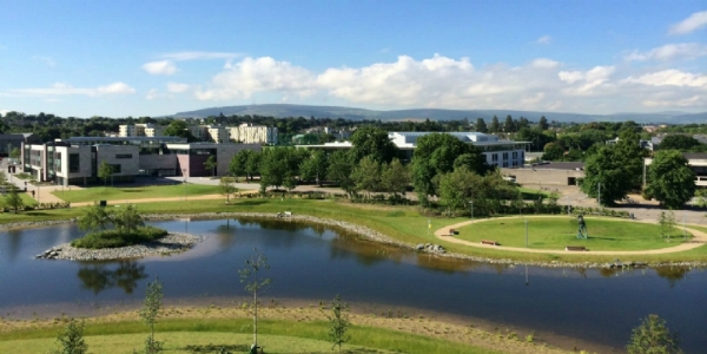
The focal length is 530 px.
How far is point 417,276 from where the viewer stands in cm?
3562

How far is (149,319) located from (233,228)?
34.8m

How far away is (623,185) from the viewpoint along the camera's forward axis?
59.9 meters

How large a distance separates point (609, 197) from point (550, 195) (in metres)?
7.28

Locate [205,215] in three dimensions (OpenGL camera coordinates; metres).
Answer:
(-17.21, -4.46, -61.75)

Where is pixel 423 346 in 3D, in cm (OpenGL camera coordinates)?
(296, -713, -2239)

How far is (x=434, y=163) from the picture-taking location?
221 feet

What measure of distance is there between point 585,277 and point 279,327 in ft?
68.6

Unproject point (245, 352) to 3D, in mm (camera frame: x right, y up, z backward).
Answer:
(-4146, -6729, -20406)

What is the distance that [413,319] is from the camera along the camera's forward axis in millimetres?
27047

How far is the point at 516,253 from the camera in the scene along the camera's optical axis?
39406 millimetres

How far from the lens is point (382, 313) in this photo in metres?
28.1

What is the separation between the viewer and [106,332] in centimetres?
2425

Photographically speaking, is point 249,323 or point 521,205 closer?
point 249,323

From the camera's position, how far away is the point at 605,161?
199 feet

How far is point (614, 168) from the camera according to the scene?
60562 mm

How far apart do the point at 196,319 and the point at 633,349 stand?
19264 mm

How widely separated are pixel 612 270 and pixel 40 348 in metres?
33.3

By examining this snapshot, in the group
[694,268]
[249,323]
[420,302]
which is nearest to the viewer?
[249,323]

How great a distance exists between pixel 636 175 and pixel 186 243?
191 ft

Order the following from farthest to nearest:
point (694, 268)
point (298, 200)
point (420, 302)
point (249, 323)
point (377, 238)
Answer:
point (298, 200) → point (377, 238) → point (694, 268) → point (420, 302) → point (249, 323)

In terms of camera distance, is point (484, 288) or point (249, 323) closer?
point (249, 323)

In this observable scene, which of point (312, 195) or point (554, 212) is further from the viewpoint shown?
point (312, 195)
